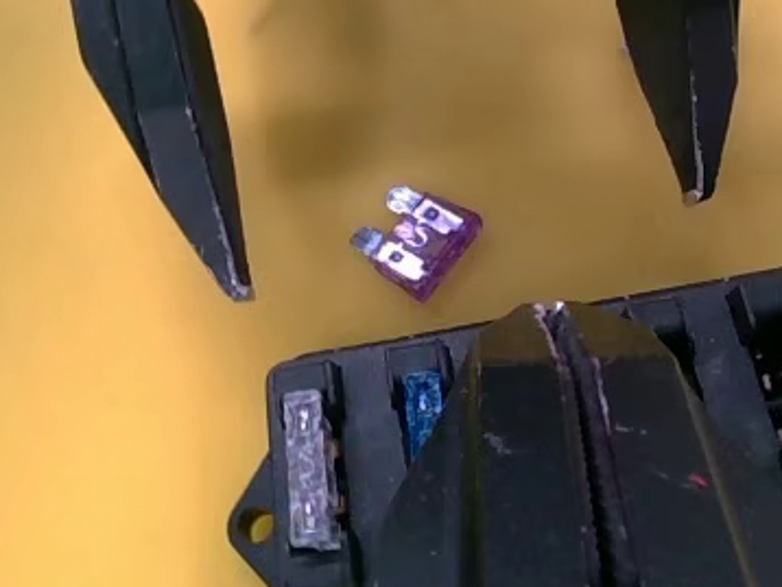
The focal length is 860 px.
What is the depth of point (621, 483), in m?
0.07
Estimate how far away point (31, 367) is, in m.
0.15
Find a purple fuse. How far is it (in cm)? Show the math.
Location: (422, 243)
Opposite edges: (385, 274), (444, 200)
Apparent size = sqrt((444 - 385)^2 + (274 - 200)^2) = 95 px
Actual size: about 1.7 cm
Distance from the camera = focal length * actual size / apparent size = 860 * 1.7 / 95 = 15.4 cm
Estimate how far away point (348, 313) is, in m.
0.15
